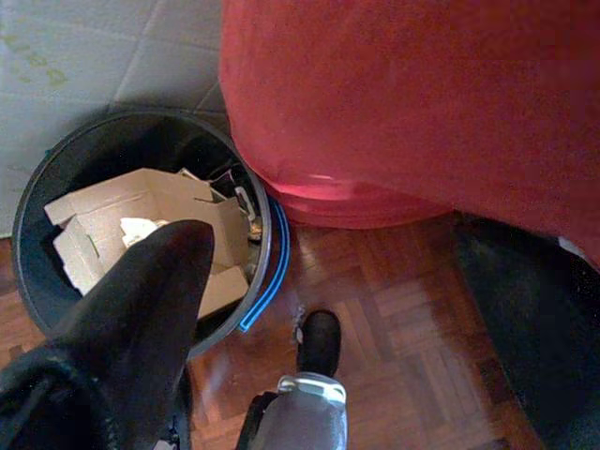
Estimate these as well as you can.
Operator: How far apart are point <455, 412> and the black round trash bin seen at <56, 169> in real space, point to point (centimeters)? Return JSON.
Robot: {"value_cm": 69.0}
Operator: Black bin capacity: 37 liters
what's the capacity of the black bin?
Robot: The black bin holds 37 liters.
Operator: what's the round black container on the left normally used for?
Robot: holding trash
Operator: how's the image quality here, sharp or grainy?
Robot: It's a bit soft and grainy, with fairly dim lighting.
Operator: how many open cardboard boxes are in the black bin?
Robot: one
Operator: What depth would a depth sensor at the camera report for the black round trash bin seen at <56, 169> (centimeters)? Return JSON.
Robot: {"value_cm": 46.6}
